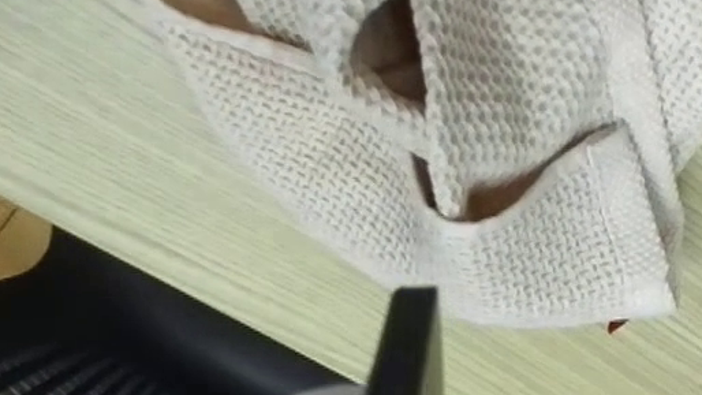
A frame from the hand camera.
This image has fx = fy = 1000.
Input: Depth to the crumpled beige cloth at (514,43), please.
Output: 12.6 inches
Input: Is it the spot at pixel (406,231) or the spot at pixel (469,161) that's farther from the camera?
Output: The spot at pixel (406,231)
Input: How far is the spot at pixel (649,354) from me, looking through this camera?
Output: 17.1 inches
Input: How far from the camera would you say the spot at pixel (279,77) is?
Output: 14.0 inches
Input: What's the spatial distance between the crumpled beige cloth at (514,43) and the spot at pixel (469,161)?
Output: 1.7 inches
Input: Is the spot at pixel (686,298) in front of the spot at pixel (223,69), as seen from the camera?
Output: No
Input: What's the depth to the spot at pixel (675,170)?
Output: 14.5 inches
